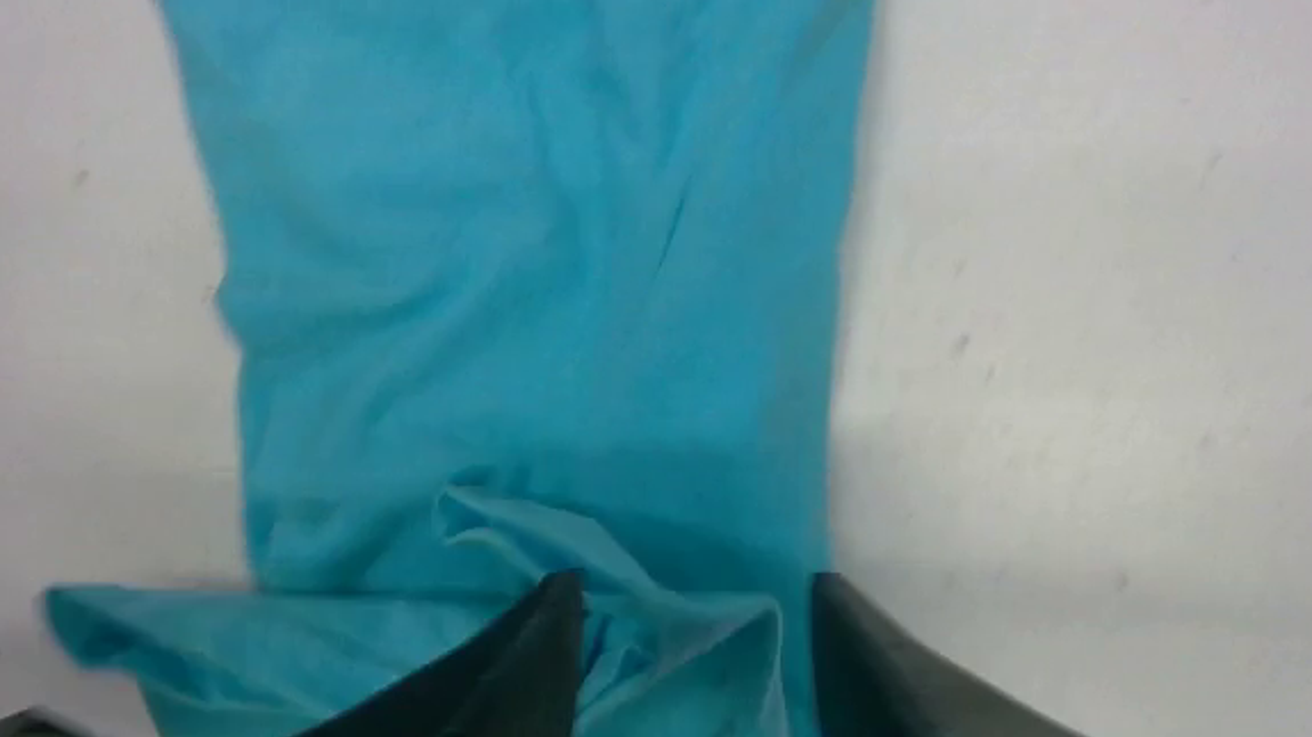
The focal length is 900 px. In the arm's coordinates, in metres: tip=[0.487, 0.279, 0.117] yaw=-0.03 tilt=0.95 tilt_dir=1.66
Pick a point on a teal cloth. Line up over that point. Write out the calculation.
Teal cloth: at (530, 165)
Spot straight below the gripper: (754, 576)
Gap right in the picture ≈ -0.060 m
Gap up in the picture ≈ 0.112 m
Picture right, in the arm's axes = (cos(yaw), sin(yaw)) = (cos(-0.03), sin(-0.03)) = (1.000, -0.030)
Picture up, in the arm's axes = (-sin(yaw), cos(yaw)) = (0.030, 1.000)
Move = gap right × picture right + gap up × picture up = -0.060 × (1.000, -0.030) + 0.112 × (0.030, 1.000) = (-0.057, 0.114) m
New position = tip + move = (0.487, 0.279) + (-0.057, 0.114) = (0.430, 0.393) m
Length of the move = √((-0.057)² + 0.114²) = 0.127 m
Lined up already (within 0.02 m)? 0.127 ≥ 0.02, so no
